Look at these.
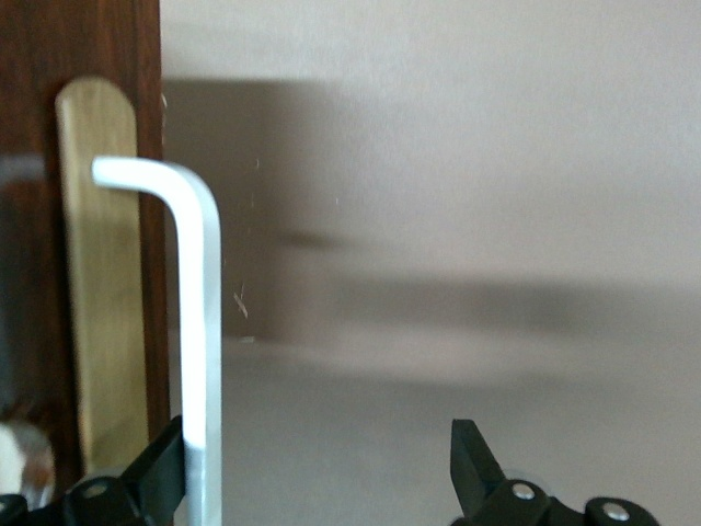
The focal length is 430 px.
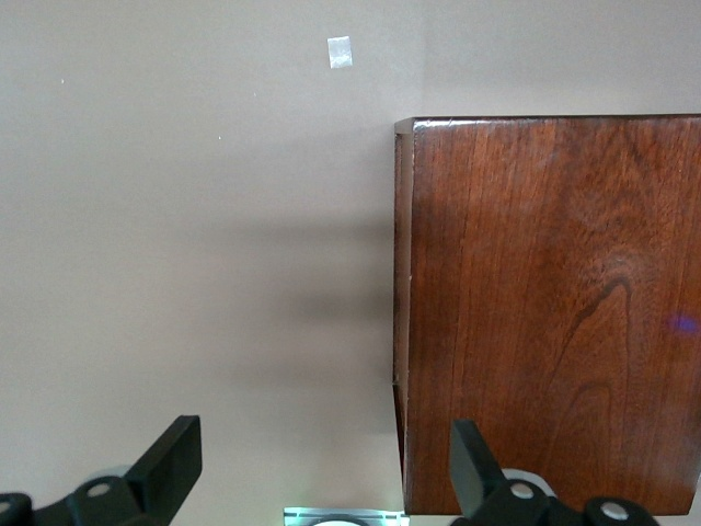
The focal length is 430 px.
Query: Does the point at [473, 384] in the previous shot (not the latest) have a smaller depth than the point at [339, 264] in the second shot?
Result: yes
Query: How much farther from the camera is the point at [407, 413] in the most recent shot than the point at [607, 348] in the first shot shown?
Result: 99 mm
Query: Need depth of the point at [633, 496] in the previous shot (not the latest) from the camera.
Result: 265 mm
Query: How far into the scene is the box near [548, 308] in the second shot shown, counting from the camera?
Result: 319 mm
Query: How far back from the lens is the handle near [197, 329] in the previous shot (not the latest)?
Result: 120 mm
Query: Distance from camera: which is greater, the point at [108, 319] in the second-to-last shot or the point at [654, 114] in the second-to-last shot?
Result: the point at [654, 114] in the second-to-last shot
